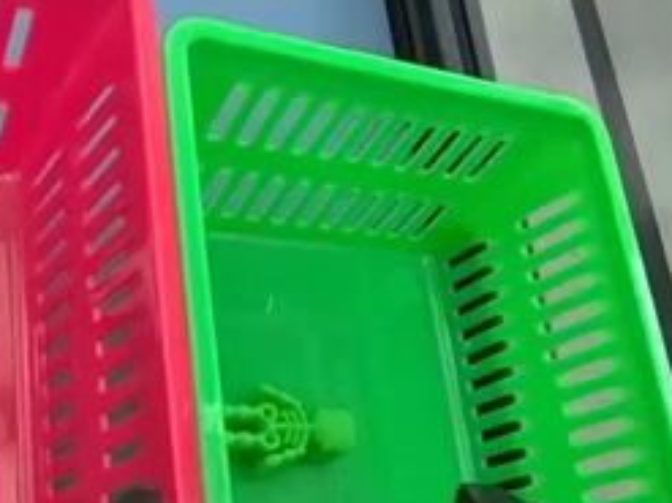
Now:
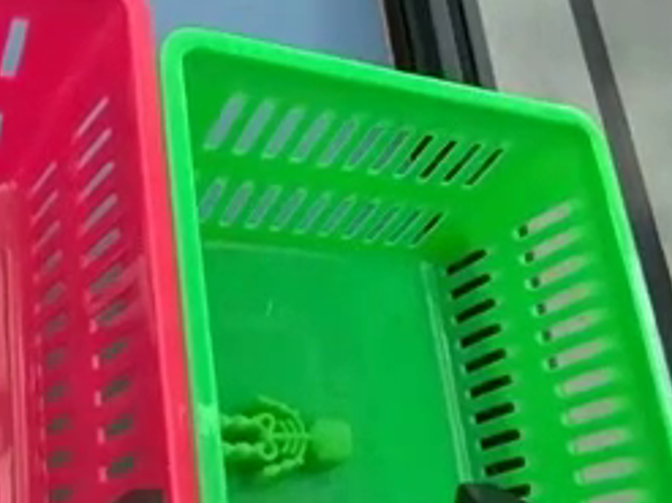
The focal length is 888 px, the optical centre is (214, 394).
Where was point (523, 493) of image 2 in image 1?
[525, 484]
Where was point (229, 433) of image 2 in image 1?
[232, 423]
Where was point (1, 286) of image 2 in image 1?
[4, 276]
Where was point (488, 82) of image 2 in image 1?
[489, 74]
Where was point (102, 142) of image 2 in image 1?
[104, 133]
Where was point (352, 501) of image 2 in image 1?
[354, 491]
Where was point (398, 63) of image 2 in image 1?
[399, 54]
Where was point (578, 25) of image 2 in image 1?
[579, 22]
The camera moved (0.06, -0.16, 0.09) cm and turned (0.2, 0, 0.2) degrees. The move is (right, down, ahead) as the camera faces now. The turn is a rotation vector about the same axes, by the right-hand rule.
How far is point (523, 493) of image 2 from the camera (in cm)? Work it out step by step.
Same point in image 1: (525, 484)
Lens distortion: small
Corrected for the turn = (525, 484) rotated by (-0.2, 0, -0.2) degrees = (525, 486)
Disparity in y = 486 - 493 = -7 px, too small to triangulate
Estimated depth ≈ 21.7 cm
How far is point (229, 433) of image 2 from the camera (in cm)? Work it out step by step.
Same point in image 1: (232, 423)
Lens distortion: small
Corrected for the turn = (232, 423) rotated by (-0.2, 0, -0.2) degrees = (232, 426)
Disparity in y = 426 - 433 = -7 px, too small to triangulate
Estimated depth ≈ 19.3 cm
